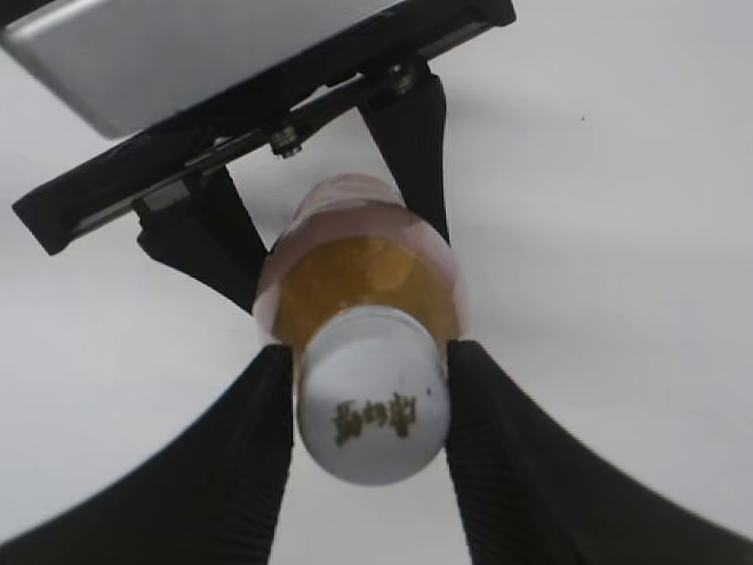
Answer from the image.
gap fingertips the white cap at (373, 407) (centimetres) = 1.7
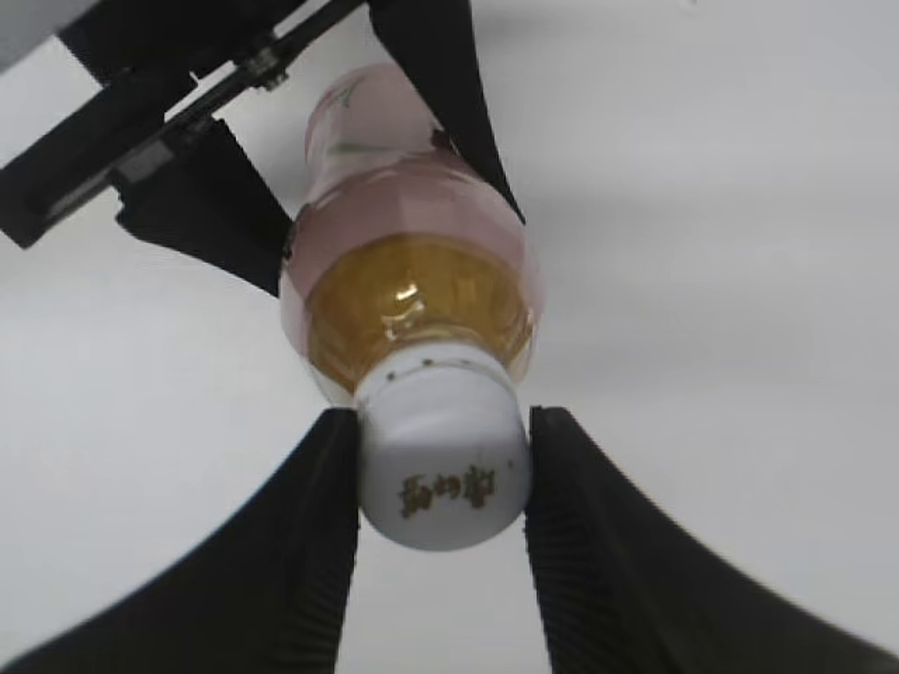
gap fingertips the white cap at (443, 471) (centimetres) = 1.7
